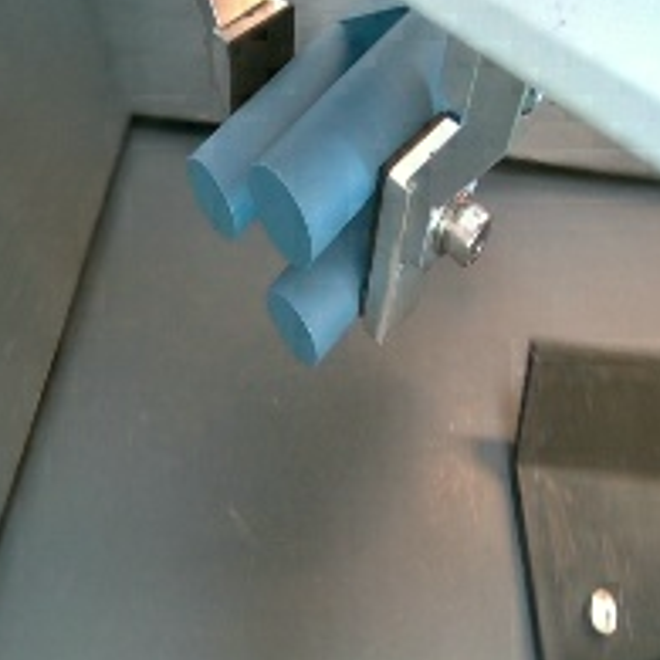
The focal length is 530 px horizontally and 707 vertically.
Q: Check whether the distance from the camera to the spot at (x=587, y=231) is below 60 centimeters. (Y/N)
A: Y
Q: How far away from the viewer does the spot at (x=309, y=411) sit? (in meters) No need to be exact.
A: about 0.24 meters
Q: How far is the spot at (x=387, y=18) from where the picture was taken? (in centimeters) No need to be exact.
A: about 14 centimeters
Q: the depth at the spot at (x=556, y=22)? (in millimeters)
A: about 68 millimeters
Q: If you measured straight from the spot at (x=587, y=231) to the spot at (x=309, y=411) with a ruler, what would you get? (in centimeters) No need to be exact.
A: about 18 centimeters
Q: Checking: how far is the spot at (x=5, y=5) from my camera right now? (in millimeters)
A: about 244 millimeters
